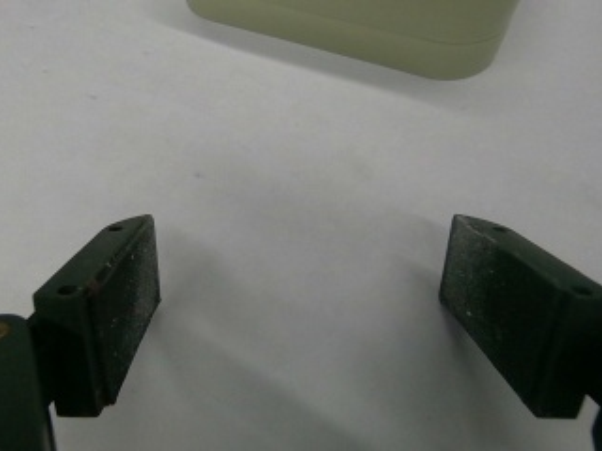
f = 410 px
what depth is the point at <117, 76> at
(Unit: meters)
0.144
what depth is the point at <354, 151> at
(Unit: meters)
0.130
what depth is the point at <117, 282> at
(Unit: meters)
0.069
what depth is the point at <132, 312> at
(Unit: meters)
0.076
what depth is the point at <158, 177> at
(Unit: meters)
0.123
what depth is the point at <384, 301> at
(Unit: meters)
0.107
